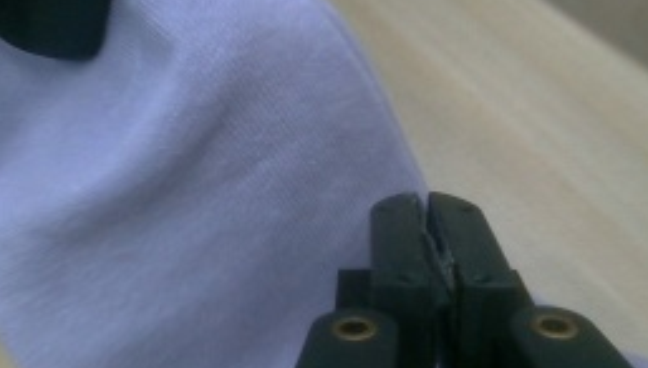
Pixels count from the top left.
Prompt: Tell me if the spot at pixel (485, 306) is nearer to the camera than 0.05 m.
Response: no

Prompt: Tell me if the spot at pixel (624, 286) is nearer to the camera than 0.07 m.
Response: no

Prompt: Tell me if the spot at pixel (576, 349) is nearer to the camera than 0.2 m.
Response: yes

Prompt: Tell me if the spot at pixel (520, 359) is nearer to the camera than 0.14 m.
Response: yes

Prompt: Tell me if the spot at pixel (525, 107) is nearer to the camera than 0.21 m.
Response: yes

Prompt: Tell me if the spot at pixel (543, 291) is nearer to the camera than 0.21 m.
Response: yes

